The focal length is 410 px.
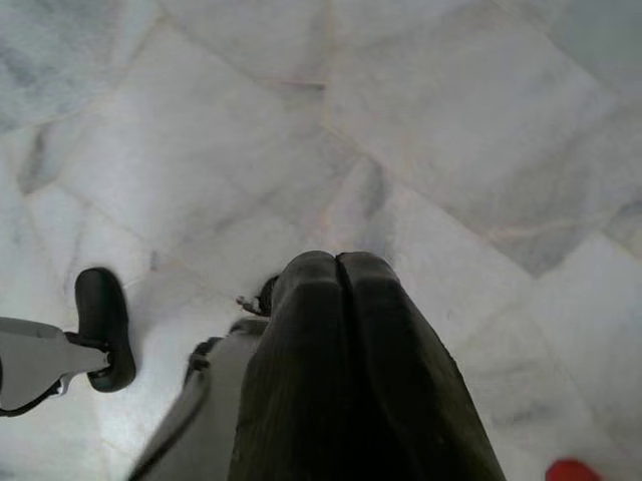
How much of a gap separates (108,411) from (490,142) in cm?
74.6

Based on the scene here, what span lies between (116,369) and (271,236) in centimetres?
30.4

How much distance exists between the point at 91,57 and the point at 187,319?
43.2 centimetres

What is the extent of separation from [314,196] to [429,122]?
8.66 inches

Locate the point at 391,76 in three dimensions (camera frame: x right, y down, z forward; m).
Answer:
(0.113, -0.255, 0.644)

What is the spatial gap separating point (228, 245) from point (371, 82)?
0.34m

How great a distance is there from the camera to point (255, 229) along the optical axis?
64.2 cm

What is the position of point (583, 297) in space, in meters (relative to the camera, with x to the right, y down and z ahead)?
(0.434, 0.100, 0.667)

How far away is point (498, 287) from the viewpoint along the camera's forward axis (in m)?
0.66

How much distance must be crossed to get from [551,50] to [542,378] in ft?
1.76

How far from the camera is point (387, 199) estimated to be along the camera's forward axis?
2.129 ft

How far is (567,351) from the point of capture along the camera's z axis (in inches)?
26.34

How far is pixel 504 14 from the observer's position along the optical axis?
652mm

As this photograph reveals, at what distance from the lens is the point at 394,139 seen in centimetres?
64.7

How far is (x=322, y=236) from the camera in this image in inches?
25.43

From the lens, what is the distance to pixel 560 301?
2.185 ft

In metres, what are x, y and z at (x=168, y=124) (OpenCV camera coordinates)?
(-0.238, -0.175, 0.633)

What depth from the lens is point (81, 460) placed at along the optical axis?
64.6cm
